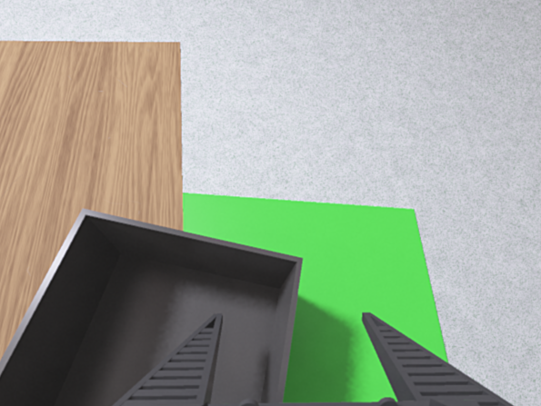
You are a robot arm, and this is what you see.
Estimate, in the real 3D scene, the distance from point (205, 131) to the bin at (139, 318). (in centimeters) Approx. 130.2 cm
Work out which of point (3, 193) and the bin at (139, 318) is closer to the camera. The bin at (139, 318)
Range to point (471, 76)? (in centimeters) Approx. 178.8 cm
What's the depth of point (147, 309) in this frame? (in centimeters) Approx. 16.2 cm
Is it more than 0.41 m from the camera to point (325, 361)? No
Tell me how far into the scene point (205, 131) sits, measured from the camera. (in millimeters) Approx. 1386 mm
